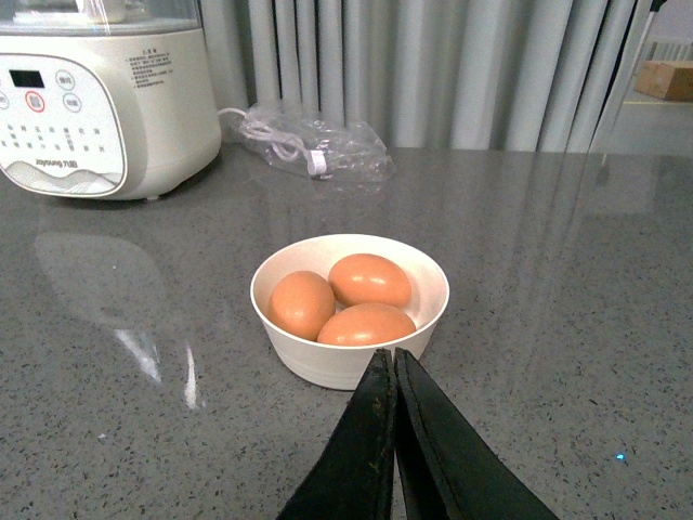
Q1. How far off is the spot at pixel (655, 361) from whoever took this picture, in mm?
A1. 269 mm or so.

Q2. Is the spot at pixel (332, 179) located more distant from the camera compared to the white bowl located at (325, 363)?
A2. yes

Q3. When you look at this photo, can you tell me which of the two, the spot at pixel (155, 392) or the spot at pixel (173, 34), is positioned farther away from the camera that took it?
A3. I think the spot at pixel (173, 34).

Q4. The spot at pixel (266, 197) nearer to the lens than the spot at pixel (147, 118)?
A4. no

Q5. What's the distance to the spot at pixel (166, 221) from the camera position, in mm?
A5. The depth is 438 mm.

